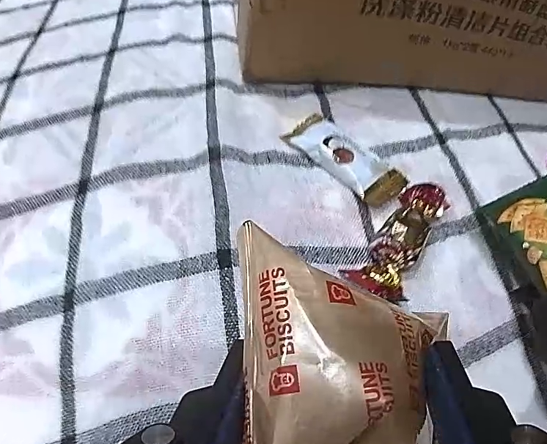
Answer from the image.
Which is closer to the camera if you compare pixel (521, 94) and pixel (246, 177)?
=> pixel (246, 177)
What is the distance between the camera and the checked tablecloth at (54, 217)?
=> approx. 0.171 m
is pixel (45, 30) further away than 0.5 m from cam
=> no
